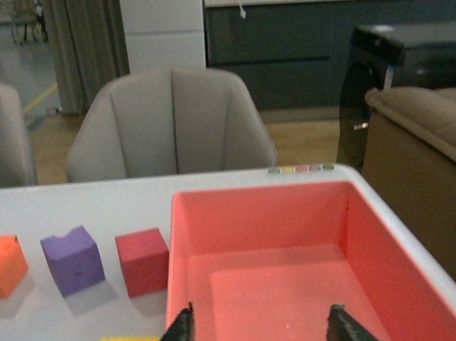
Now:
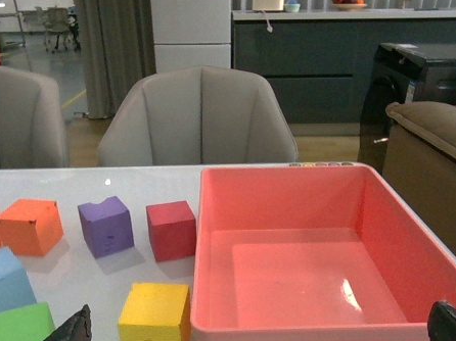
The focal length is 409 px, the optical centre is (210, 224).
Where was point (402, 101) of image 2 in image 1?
[381, 87]
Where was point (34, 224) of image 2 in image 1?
out of view
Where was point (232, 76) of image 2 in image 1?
[204, 76]
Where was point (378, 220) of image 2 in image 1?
[364, 241]
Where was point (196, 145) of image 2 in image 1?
[171, 151]
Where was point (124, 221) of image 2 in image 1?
[91, 255]
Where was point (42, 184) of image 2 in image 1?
[6, 207]
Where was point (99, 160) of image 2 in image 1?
[68, 174]
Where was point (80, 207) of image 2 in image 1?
[43, 242]
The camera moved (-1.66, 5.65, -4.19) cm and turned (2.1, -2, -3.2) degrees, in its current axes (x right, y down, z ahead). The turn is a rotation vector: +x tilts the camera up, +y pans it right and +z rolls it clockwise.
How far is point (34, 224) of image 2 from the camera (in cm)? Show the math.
In image 1: out of view, so can't triangulate
Depth ~ 55.2 cm
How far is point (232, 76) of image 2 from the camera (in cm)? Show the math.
In image 1: (204, 76)
Lens distortion: small
With the camera's turn undone = (204, 76) rotated by (-2.1, 2, 3.2) degrees = (226, 93)
Parallax in y = 93 - 76 = 17 px
Pixels from centre = 93 - 224 = -131 px
Depth = (focal length * move down - pixels from centre * move ahead) / parallax = (409 * 5.65 - (-131) * (-4.19)) / 17 = (2310.85 - 548.89) / 17 = 1761.96 / 17 = 103.6 cm
